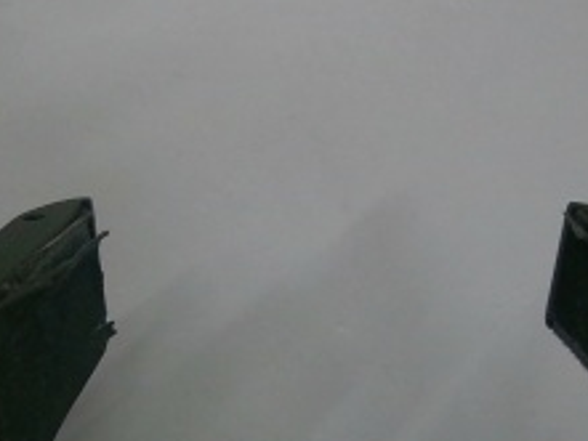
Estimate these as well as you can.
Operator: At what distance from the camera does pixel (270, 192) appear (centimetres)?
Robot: The depth is 14 cm.
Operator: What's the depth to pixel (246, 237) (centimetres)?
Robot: Around 14 cm.
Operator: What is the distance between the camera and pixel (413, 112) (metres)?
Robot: Its depth is about 0.17 m.
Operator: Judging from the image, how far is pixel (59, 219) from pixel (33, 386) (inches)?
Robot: Roughly 1 in.
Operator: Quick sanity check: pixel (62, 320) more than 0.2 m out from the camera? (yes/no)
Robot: No.
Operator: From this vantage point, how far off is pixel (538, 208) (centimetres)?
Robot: Roughly 16 cm from the viewpoint.
